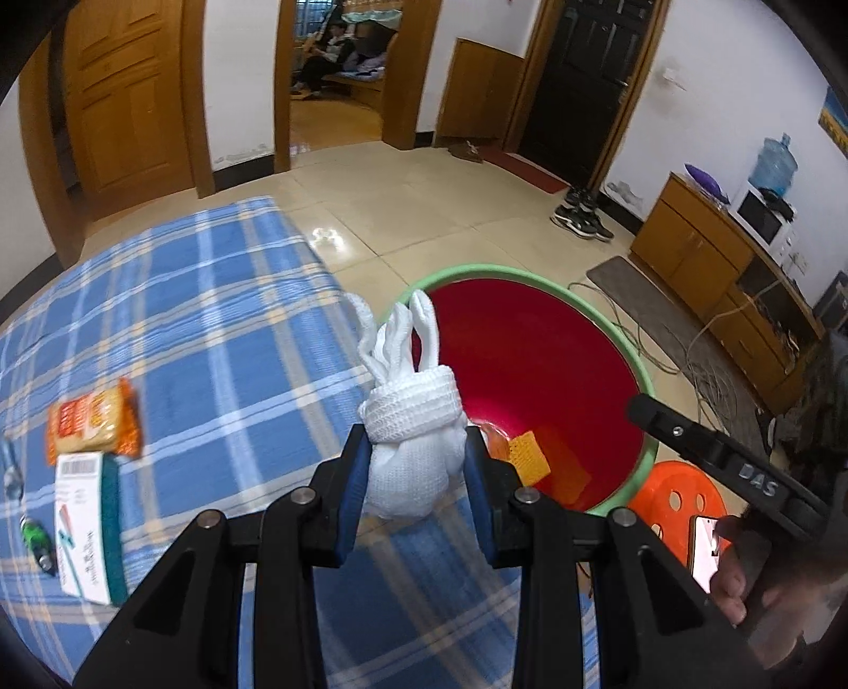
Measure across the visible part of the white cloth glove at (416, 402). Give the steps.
Physical span ≈ 3.5 cm
Edges: (359, 407), (460, 399)
Apparent span = √((460 − 359)² + (407 − 399)²) = 101 px
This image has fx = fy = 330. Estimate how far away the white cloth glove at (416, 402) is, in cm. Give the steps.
Distance from the camera = focal length × physical span / apparent span = 330 × 3.5 / 101 = 11.4 cm
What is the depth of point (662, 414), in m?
0.140
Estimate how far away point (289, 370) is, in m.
0.188
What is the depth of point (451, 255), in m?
1.221
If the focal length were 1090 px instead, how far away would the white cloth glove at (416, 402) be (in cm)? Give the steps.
Distance from the camera = focal length × physical span / apparent span = 1090 × 3.5 / 101 = 37.8 cm
